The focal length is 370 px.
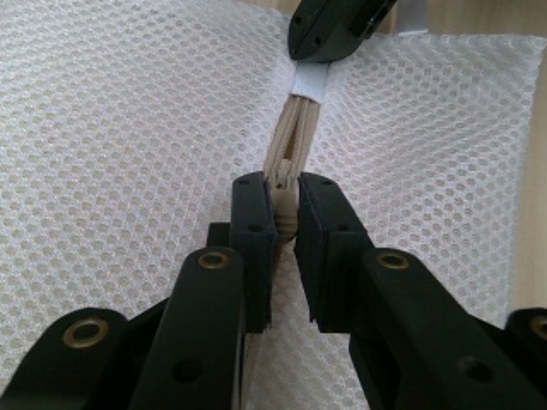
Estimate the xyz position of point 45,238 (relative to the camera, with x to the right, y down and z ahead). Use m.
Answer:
(-0.069, 0.010, 0.109)

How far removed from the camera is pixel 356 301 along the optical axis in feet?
0.260

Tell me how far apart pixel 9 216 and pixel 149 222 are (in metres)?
0.042

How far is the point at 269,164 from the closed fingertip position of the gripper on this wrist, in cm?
2.1

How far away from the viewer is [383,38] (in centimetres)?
15.0

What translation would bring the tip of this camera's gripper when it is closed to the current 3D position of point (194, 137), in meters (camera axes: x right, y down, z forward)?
(-0.032, -0.025, 0.015)

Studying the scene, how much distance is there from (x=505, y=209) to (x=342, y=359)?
0.259 feet

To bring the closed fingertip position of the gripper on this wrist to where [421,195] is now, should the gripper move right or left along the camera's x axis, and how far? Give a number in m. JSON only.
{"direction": "right", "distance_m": 0.046}

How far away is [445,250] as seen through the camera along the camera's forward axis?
0.413 feet

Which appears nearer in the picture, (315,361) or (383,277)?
(383,277)

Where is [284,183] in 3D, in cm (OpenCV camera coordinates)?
(0.3, -0.6, 11.0)

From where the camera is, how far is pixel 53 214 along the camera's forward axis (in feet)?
0.365

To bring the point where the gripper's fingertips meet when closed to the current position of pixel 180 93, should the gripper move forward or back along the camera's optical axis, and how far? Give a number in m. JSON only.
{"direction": "forward", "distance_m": 0.020}

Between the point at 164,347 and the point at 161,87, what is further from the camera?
the point at 161,87

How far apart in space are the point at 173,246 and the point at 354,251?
0.061 metres

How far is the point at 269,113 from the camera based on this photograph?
0.438 ft

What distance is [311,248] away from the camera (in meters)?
0.086

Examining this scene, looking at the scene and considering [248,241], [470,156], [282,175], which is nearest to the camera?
[248,241]

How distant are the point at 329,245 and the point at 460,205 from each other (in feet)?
0.246

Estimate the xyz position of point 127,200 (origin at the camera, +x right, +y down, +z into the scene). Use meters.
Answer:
(-0.047, -0.001, 0.116)

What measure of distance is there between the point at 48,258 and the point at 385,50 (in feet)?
0.462

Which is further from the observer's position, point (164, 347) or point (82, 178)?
point (82, 178)

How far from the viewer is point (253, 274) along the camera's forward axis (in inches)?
3.06

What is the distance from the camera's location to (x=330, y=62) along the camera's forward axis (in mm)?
142

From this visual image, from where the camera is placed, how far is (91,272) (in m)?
0.108

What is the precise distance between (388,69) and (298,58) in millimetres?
37

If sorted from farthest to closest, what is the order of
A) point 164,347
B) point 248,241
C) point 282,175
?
point 282,175, point 248,241, point 164,347
